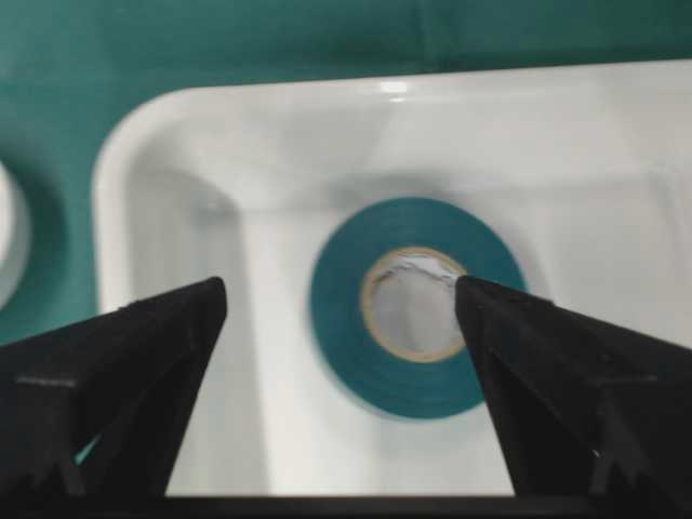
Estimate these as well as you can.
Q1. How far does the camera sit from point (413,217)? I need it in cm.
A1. 24.0 cm

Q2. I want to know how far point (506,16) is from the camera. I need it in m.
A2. 0.273 m

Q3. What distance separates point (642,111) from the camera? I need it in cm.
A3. 23.8 cm

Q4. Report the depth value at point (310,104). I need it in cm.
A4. 21.4 cm

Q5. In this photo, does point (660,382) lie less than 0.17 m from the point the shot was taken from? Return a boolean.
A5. true

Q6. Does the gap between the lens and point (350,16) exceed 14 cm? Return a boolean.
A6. true

